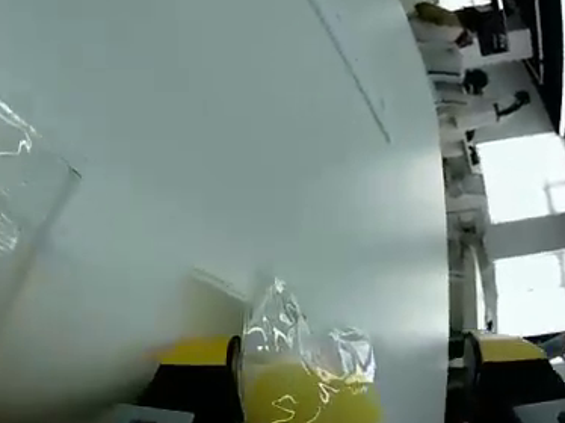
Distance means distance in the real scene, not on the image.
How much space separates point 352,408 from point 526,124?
20.796 ft

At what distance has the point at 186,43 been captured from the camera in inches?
4.96

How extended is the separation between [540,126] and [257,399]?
640.1cm

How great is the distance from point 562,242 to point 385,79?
5.094m

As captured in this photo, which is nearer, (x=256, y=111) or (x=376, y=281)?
(x=256, y=111)

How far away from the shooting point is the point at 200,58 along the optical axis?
13.3 cm

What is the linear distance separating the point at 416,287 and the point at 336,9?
13.92 inches

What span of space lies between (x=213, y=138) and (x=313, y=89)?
0.113 meters

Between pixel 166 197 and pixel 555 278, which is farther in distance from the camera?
pixel 555 278

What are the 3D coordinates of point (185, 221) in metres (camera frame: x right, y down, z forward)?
(-0.039, 0.004, 0.122)

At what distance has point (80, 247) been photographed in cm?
8.6

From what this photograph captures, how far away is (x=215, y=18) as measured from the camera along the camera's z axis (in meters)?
0.141

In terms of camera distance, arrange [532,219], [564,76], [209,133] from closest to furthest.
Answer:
[209,133] < [564,76] < [532,219]

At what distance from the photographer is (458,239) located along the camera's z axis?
4.210 m

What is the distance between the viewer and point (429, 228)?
525 mm

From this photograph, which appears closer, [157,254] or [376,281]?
[157,254]

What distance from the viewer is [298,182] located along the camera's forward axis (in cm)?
19.1

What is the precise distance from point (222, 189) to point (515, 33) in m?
7.044

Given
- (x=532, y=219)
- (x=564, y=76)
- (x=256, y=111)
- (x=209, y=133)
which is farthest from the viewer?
(x=532, y=219)

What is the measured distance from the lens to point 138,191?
0.348 ft

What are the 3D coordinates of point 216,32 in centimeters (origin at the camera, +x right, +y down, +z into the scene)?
(-3.7, -8.8, 14.2)

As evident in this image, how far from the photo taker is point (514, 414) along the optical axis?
50mm

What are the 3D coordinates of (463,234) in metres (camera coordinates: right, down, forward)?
(2.646, 0.386, 4.202)
